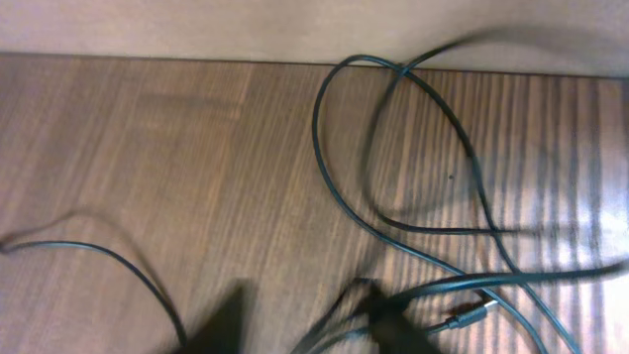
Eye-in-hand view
farther from viewpoint the spot at (439,167) vs the spot at (150,133):
The spot at (150,133)
viewer distance to the spot at (244,18):
0.206 m
depth of the spot at (108,122):
0.277 m
